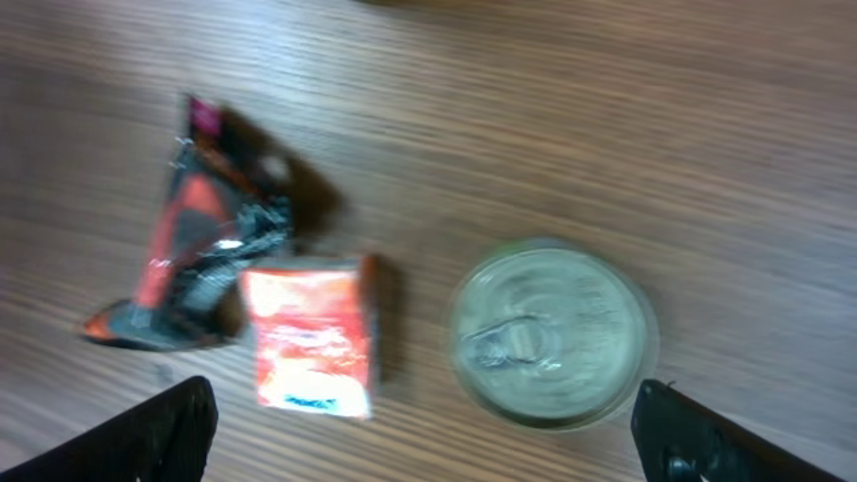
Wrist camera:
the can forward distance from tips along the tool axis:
9.6 cm.
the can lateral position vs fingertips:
Right: 5.8 cm.
